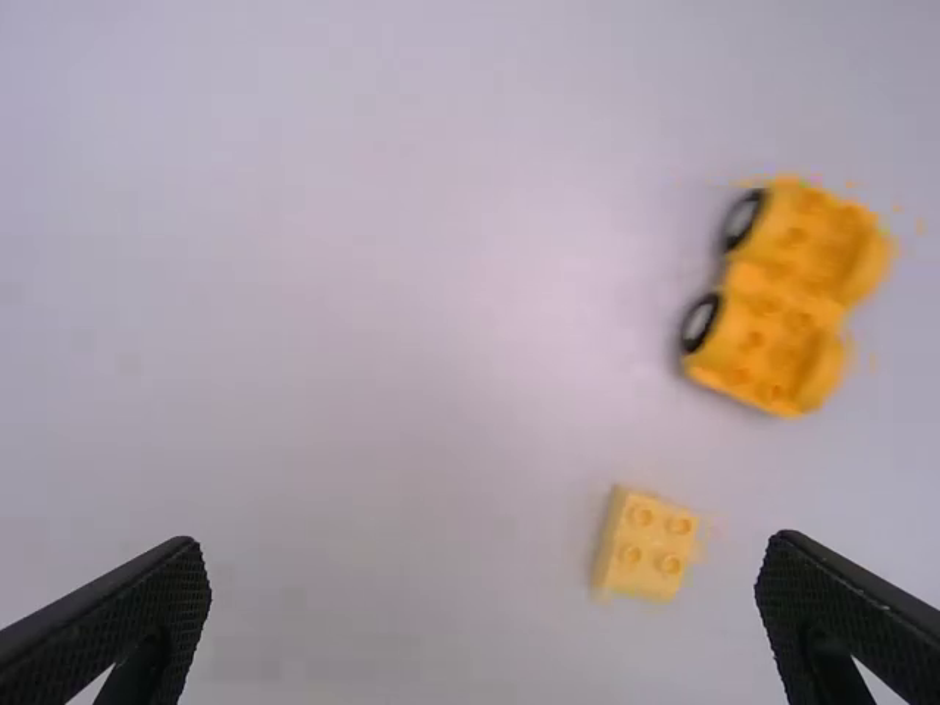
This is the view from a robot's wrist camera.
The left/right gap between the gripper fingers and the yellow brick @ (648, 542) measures 6.8 cm to the right.
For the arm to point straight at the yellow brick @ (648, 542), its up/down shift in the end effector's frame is 9.9 cm down.
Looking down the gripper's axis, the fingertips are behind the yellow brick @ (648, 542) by 10.8 cm.
